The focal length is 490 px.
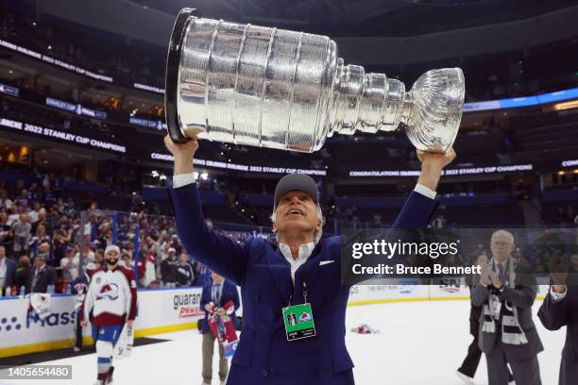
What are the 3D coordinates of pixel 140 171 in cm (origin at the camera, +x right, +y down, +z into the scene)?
(-814, -116, 2681)

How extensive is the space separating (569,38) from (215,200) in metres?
22.8

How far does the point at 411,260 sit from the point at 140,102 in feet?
98.0

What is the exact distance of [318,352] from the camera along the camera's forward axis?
60.6 inches

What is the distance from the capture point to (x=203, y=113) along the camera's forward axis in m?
1.27

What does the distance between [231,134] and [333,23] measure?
3010 cm

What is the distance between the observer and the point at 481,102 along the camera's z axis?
1228 inches

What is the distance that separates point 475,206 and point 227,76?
30862mm

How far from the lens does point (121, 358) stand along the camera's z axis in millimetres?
5527

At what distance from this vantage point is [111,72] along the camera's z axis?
25594mm

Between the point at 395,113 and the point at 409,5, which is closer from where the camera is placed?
the point at 395,113

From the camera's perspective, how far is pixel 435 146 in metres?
1.36

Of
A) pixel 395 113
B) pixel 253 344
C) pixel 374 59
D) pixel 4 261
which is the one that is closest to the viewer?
pixel 395 113

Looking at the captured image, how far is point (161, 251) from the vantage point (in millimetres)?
10172

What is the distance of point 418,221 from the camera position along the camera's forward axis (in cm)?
152

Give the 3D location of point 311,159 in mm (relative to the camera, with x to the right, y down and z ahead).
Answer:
(1416, -2079, 31250)

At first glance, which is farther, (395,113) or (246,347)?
(246,347)

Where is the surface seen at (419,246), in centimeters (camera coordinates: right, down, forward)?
(36, 15, 136)

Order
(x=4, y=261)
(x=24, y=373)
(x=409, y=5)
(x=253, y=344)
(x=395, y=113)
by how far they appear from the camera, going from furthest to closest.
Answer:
(x=409, y=5)
(x=4, y=261)
(x=24, y=373)
(x=253, y=344)
(x=395, y=113)

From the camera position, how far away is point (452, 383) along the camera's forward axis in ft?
19.5

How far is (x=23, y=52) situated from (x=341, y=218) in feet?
60.2

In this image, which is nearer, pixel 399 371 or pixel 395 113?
pixel 395 113

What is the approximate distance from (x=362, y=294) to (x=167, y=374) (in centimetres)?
964
